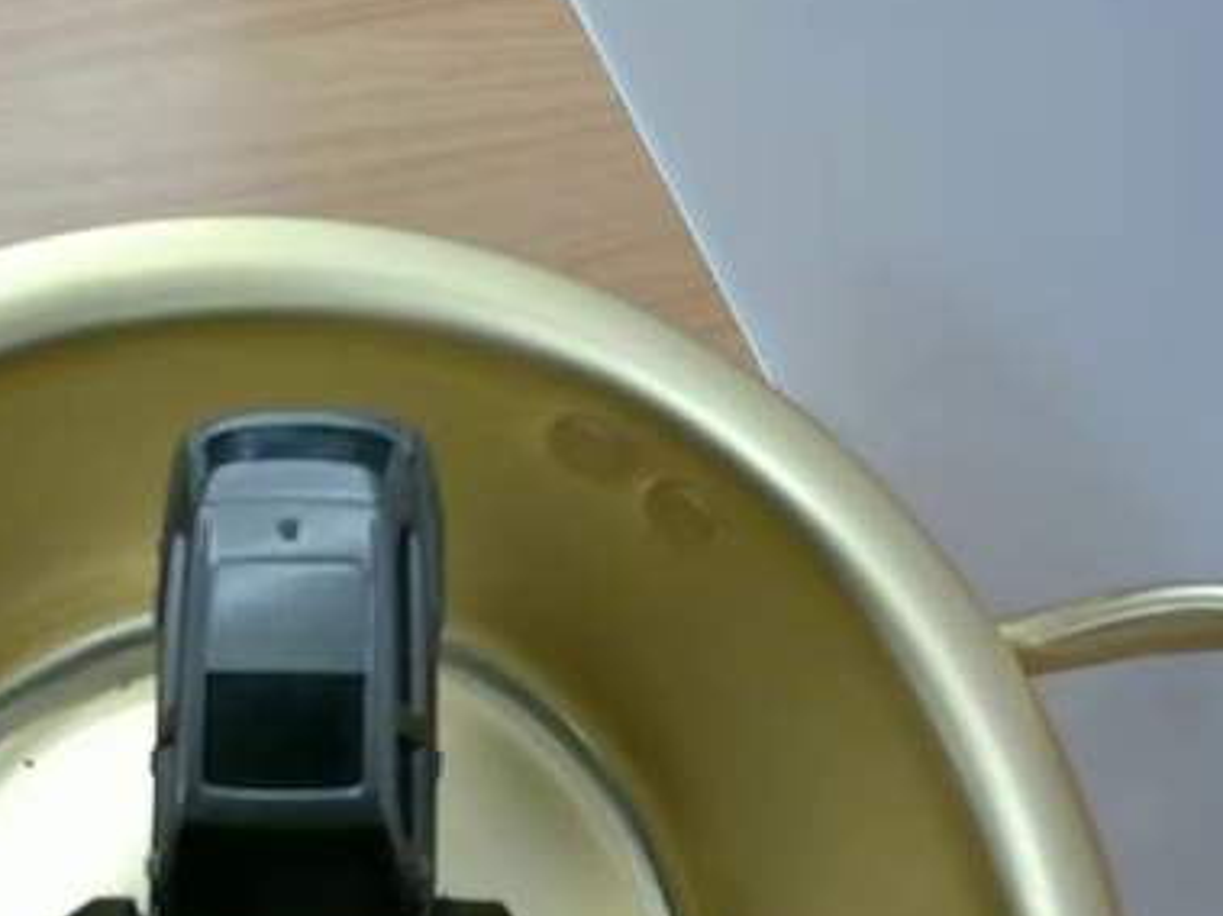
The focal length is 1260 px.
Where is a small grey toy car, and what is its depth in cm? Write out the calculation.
Pixel: (295, 678)
Edge pixels: (155, 770), (432, 776)
Apparent size = sqrt((432 - 155)^2 + (776 - 770)^2) = 277 px
Actual size: about 2.4 cm
Distance from the camera = focal length * actual size / apparent size = 1260 * 2.4 / 277 = 10.9 cm
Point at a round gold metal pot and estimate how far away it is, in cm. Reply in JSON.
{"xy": [866, 788], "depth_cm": 14.4}
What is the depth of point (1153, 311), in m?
0.155
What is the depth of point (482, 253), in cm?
14.3
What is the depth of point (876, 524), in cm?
13.1
